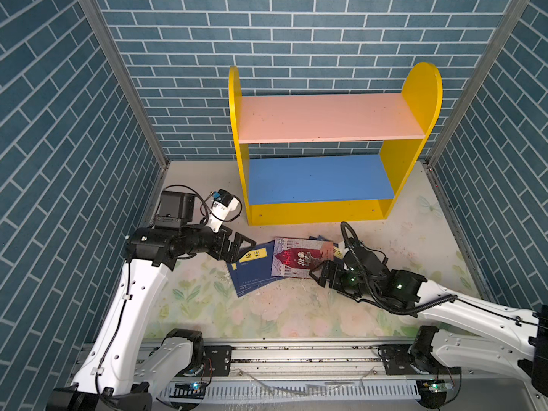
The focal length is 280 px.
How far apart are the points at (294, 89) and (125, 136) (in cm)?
62.8
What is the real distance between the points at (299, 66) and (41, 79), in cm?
70.4
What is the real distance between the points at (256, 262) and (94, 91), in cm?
72.3
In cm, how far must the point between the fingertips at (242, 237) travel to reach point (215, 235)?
10.4
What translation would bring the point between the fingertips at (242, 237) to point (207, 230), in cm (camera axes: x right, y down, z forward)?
-6.1, -3.3, -9.8
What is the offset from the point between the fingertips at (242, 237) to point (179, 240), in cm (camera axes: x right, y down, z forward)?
-8.3, -3.1, -19.9
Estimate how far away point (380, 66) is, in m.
0.955
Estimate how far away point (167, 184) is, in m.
1.187
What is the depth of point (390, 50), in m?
0.912
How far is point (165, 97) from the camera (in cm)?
104.6
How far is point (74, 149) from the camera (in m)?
0.753
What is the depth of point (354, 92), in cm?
103.2
